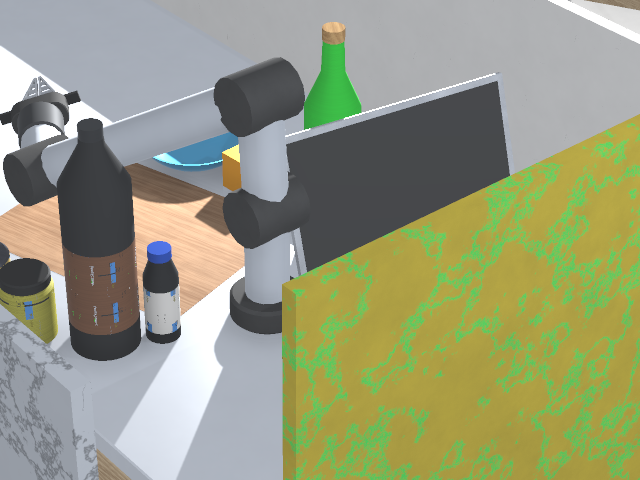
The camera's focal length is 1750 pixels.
Operator: What is the Euclidean distance between the jar at x=30, y=296 and pixel x=262, y=252 (meters)?
Robot: approx. 0.29 metres
Operator: Estimate, in the real 3D scene, the distance from the bottle at x=99, y=248 to pixel x=276, y=299. Answer in meters.
Robot: approx. 0.25 metres
Operator: What's the camera depth reading for pixel x=276, y=299 (meters)?
Robot: approx. 2.19 metres
Operator: The jar at x=30, y=296 — depth (meters)?
Robot: approx. 2.12 metres
Operator: Checking: how far is the bottle at x=99, y=248 from my camera right now (meters)?
Robot: approx. 2.06 metres
